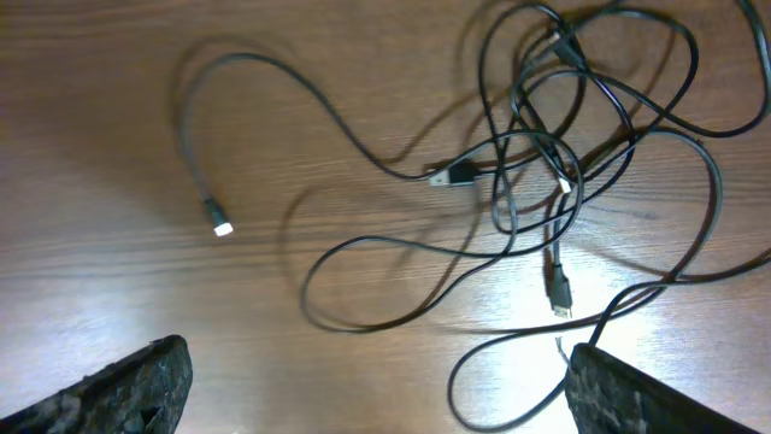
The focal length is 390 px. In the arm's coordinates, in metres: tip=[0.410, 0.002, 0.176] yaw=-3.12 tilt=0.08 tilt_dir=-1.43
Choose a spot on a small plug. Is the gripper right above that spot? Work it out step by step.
Small plug: pixel (560, 297)
Spot straight below the gripper: (386, 175)
Offset right in the picture ~ 0.129 m
Offset up in the picture ~ -0.090 m
Picture right, in the arm's axes = (cos(yaw), sin(yaw)) = (cos(-3.12), sin(-3.12)) = (-1.000, -0.022)
Picture up, in the arm's axes = (-sin(yaw), cos(yaw)) = (0.022, -1.000)
Move = offset right * picture right + offset up * picture up = 0.129 * (-1.000, -0.022) + (-0.090) * (0.022, -1.000) = (-0.131, 0.087) m
Goal = tip + move = (0.410, 0.002) + (-0.131, 0.087) = (0.279, 0.089) m
Length of the move = sqrt((-0.131)**2 + 0.087**2) = 0.157 m
Lined up (within 0.02 m)? 0.157 >= 0.02, so no
